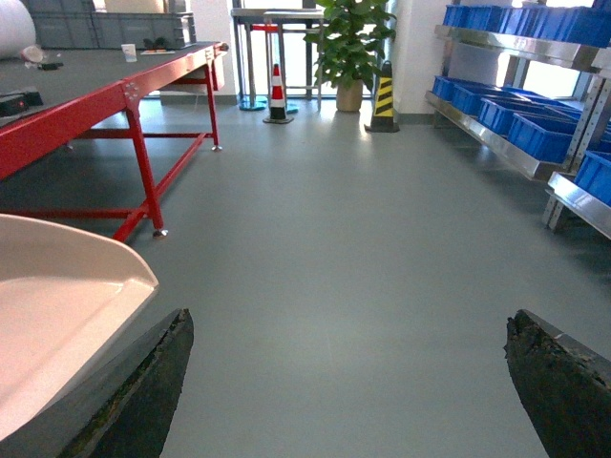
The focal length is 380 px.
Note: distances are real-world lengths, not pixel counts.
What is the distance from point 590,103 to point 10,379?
2352 mm

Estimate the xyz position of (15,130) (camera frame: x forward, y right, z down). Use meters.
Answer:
(1.008, -0.790, -0.286)

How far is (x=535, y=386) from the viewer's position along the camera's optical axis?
85 mm

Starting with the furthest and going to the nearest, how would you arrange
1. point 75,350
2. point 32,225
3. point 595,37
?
point 595,37 > point 32,225 > point 75,350

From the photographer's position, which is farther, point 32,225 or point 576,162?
point 576,162

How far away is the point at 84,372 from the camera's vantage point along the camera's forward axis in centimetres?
21.5

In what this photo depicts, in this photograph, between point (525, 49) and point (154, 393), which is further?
point (525, 49)

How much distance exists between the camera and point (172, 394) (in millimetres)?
88

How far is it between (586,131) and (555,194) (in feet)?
1.114

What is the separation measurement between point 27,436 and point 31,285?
251 millimetres

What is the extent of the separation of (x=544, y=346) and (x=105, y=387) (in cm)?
9.0

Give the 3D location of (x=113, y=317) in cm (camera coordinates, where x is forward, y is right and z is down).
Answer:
(24.1, -12.7, 5.1)

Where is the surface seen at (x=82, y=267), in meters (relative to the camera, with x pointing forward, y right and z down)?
(0.268, -0.162, 0.021)

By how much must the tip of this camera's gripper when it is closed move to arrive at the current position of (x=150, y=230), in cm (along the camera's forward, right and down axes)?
(201.4, -90.9, -6.1)

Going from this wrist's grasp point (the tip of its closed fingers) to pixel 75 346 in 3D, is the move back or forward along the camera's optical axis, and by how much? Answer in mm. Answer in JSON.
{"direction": "forward", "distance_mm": 120}

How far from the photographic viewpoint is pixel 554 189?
196.3 cm

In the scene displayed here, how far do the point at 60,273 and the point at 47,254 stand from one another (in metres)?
0.016

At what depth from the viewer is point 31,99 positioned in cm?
117.6

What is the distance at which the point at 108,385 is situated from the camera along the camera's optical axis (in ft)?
0.232

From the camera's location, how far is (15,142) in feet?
3.307

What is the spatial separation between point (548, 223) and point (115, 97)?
233.5 centimetres

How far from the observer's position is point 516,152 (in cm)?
226.3

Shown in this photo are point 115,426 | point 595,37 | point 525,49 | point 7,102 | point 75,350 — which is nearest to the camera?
point 115,426

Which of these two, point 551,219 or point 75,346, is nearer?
point 75,346

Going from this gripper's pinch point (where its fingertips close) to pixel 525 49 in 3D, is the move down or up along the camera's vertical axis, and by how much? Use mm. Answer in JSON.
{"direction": "up", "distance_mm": 1079}

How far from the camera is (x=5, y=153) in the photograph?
976 mm

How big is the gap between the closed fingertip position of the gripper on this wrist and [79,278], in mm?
241
